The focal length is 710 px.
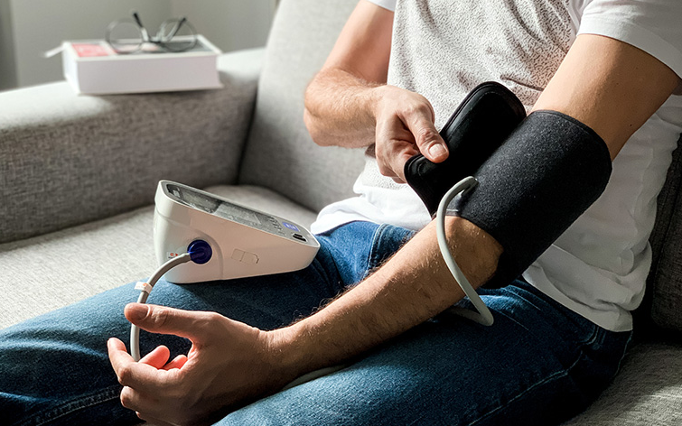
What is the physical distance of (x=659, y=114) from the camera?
0.82m

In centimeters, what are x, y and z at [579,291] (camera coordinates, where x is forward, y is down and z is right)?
(83, 9, 28)

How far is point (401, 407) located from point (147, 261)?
63 centimetres

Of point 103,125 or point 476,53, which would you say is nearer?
point 476,53

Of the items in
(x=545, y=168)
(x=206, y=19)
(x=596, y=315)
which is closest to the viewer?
(x=545, y=168)

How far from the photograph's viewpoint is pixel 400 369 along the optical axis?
0.71 metres

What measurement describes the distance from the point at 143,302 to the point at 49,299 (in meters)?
0.35

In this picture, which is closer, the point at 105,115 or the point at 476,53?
the point at 476,53

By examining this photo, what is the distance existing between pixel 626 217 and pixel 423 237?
25cm

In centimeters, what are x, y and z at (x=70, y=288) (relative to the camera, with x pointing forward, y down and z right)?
(107, 11, -41)

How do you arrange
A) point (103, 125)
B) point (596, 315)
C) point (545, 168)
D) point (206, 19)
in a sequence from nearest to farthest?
point (545, 168) → point (596, 315) → point (103, 125) → point (206, 19)

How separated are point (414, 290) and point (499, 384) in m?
0.13

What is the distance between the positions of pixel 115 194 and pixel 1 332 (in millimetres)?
587

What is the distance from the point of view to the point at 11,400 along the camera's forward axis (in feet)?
2.48

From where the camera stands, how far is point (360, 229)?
36.6 inches

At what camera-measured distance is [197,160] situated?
57.7 inches

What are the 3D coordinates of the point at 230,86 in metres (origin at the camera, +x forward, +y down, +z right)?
(1.51, -0.27, -0.23)

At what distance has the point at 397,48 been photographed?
1.00 meters

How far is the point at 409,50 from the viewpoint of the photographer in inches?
39.0

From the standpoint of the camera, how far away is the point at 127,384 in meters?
0.71

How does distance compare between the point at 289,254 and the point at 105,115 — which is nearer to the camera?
the point at 289,254

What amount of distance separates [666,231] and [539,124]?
0.34 m

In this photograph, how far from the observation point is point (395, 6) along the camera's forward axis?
1.07m
